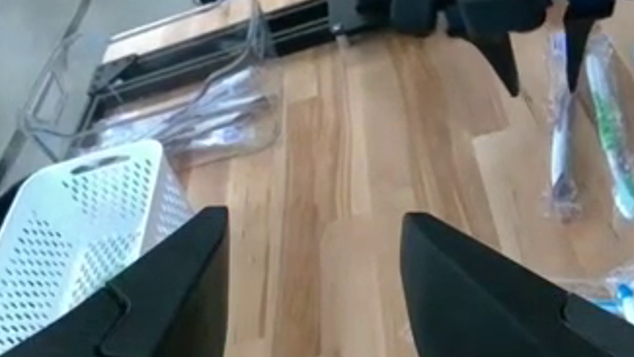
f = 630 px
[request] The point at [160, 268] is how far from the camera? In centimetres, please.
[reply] around 8.1 cm
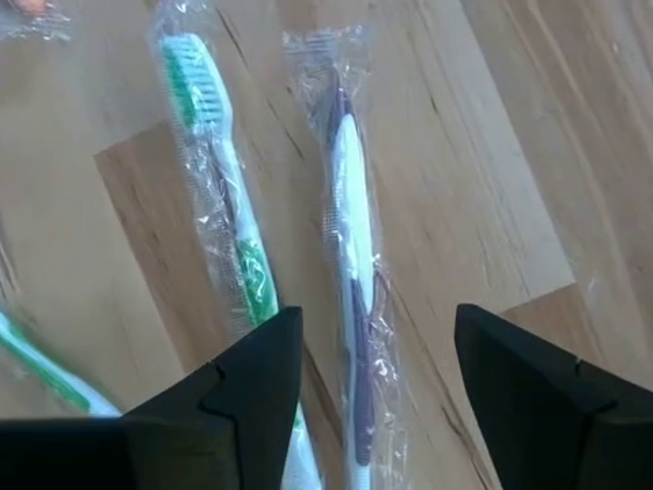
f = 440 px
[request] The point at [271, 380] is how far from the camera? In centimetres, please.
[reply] around 7.4 cm
